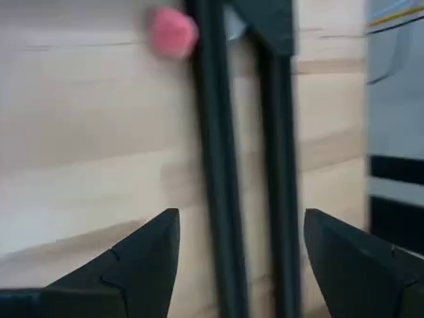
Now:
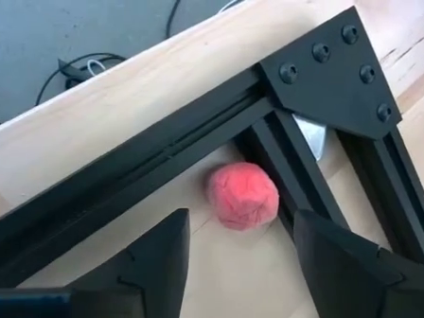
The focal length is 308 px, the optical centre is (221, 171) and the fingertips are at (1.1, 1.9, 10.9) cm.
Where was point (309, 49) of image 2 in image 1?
out of view
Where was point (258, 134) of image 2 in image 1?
out of view
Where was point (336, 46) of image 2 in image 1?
out of view
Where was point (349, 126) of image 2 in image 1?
[263, 31]
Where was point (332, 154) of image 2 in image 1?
[247, 65]
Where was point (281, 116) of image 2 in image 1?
out of view
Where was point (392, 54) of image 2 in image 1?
[315, 32]
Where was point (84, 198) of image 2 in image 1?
out of view
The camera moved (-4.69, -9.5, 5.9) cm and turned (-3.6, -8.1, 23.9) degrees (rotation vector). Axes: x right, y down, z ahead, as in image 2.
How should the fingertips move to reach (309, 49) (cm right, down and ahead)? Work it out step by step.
In image 1: out of view, so can't triangulate
Estimated depth ≈ 13.1 cm
Right of the camera = (x - centre x) · depth / focal length = (309 - 221) · 13.1 / 308 = 3.7 cm
Down from the camera = (y - centre y) · depth / focal length = (49 - 171) · 13.1 / 308 = -5.2 cm
Offset = (right, down, depth) - fingertips = (3.7, -5.2, 13.1) - (1.1, 1.9, 10.9) = (2.6, -7.1, 2.2) cm
Is that point where the fingertips would close? no
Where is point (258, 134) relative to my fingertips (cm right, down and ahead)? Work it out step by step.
In image 1: out of view, so can't triangulate
Estimated depth ≈ 12.5 cm
Right of the camera = (x - centre x) · depth / focal length = (258 - 221) · 12.5 / 308 = 1.5 cm
Down from the camera = (y - centre y) · depth / focal length = (134 - 171) · 12.5 / 308 = -1.5 cm
Offset = (right, down, depth) - fingertips = (1.5, -1.5, 12.5) - (1.1, 1.9, 10.9) = (0.4, -3.4, 1.6) cm
Is that point where the fingertips would close? no
